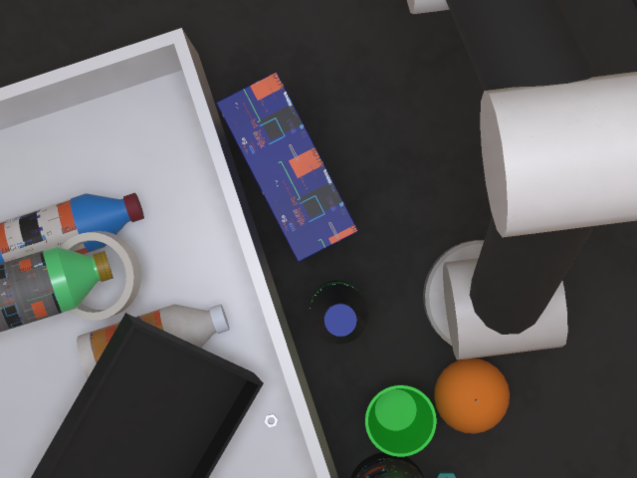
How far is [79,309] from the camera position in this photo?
1.318 m

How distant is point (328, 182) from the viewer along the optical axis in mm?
1171

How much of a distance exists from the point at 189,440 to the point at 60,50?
1.503ft

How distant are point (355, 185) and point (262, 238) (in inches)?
4.72

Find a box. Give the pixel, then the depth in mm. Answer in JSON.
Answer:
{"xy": [287, 166], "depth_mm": 1171}

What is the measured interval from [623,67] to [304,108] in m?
0.360

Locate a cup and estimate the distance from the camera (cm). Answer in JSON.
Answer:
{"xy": [400, 420], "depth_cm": 139.6}

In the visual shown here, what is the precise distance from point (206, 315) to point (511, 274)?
1.527 ft

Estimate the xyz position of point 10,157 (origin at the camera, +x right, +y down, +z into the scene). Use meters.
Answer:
(-0.343, -0.090, 1.398)

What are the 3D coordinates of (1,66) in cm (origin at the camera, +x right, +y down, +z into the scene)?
(-35.4, -19.3, 140.1)

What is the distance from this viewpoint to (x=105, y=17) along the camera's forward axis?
1401mm

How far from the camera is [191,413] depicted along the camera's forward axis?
4.262 ft

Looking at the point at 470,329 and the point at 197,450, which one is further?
the point at 197,450

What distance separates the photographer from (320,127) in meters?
1.401

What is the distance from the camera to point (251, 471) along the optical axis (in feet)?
4.584

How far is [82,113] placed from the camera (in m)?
1.398

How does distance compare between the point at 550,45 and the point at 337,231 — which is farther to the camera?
the point at 337,231

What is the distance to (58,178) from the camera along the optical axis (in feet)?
4.586

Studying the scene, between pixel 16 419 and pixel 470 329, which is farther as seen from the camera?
pixel 16 419
